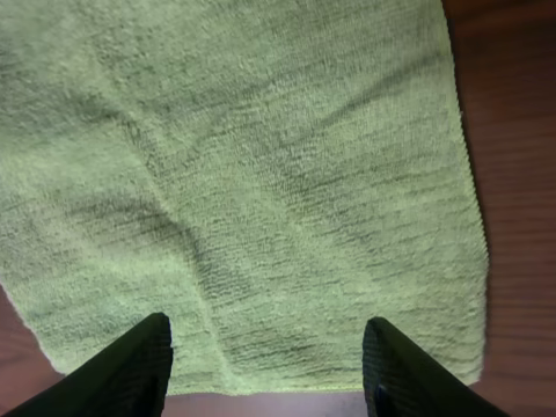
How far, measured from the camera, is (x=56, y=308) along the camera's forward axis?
10.25 inches

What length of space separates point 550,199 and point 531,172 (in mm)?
15

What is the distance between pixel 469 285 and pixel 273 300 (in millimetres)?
99

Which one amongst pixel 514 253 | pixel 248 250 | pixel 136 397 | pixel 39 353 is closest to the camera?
pixel 136 397

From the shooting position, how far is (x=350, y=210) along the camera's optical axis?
18.1cm

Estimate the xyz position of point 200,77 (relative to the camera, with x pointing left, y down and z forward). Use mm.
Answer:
(37, -62, 177)

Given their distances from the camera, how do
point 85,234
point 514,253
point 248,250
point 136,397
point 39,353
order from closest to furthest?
1. point 136,397
2. point 514,253
3. point 248,250
4. point 85,234
5. point 39,353

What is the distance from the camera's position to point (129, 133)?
0.197m

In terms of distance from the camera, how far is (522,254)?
16.7 centimetres

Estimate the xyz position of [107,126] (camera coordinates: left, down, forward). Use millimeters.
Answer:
(92, -44, 199)

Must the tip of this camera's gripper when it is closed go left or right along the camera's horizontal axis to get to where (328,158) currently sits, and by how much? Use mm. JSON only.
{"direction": "right", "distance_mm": 26}

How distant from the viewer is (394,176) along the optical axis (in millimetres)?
170

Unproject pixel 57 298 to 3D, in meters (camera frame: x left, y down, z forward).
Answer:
(0.154, 0.063, 0.256)

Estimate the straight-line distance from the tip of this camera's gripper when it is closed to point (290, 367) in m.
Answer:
0.143

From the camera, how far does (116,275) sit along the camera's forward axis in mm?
234

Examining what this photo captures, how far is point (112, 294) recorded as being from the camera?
241 millimetres

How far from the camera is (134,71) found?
0.184 m

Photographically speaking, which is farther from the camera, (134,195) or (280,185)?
(134,195)

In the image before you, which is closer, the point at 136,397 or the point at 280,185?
the point at 136,397

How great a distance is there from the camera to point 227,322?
0.224 meters

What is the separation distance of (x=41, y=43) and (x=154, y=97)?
0.070 meters

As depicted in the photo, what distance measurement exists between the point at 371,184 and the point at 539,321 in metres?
0.100

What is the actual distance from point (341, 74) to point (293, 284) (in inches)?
4.25

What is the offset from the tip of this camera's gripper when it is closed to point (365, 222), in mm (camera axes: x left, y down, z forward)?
(-45, -28, 86)

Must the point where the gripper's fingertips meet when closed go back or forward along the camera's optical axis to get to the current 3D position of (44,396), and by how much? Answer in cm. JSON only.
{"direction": "back", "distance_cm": 4.0}

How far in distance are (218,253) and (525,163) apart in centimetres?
15.1

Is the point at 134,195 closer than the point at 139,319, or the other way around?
the point at 134,195
